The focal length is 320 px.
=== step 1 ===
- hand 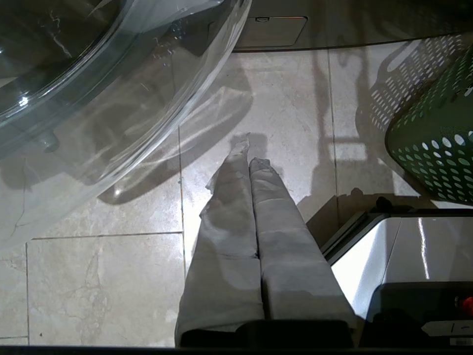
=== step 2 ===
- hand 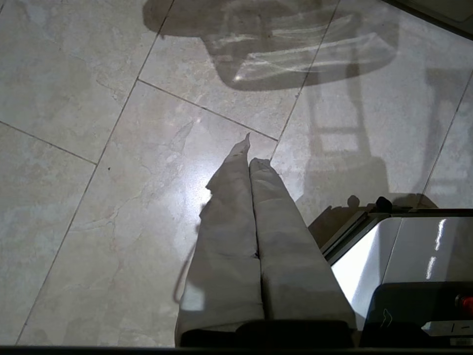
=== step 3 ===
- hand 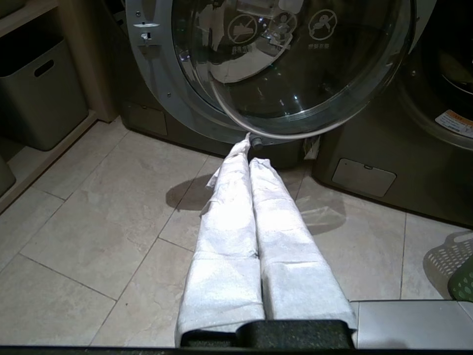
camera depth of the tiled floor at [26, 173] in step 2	67.3 centimetres
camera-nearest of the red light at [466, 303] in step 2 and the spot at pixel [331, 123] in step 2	the red light at [466, 303] in step 2
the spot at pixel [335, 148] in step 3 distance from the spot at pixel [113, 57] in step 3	74.5 centimetres
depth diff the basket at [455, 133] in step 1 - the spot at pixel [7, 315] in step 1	-16.7 centimetres
